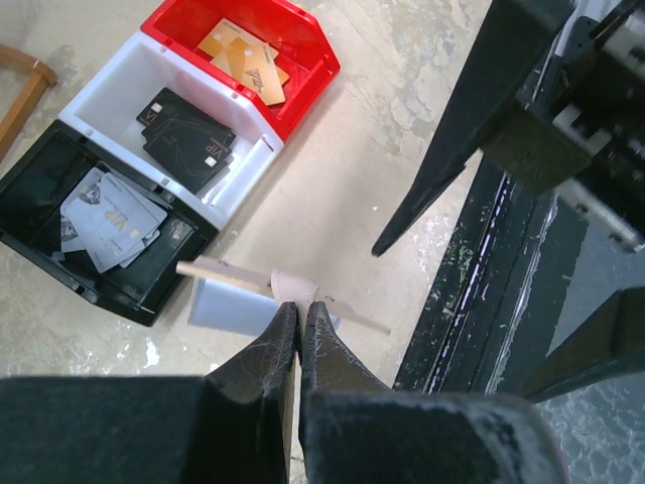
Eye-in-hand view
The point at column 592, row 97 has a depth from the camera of 0.15 m.
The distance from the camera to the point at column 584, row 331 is 0.18 m.
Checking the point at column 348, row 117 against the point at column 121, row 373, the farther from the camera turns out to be the point at column 348, row 117.
